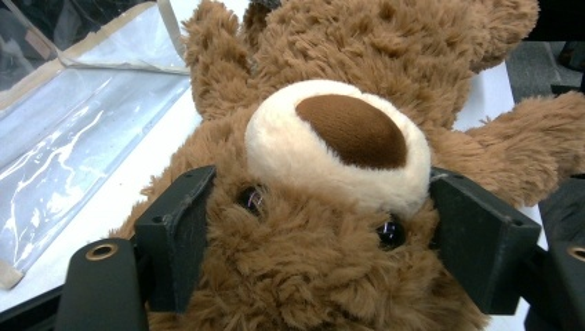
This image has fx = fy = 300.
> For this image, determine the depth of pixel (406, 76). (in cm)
18.0 centimeters
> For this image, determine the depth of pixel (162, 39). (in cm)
39.3 centimeters
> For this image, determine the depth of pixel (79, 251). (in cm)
6.1 centimeters
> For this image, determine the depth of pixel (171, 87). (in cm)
32.1 centimeters
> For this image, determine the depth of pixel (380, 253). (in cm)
8.2 centimeters
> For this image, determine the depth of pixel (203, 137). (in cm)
12.4 centimeters
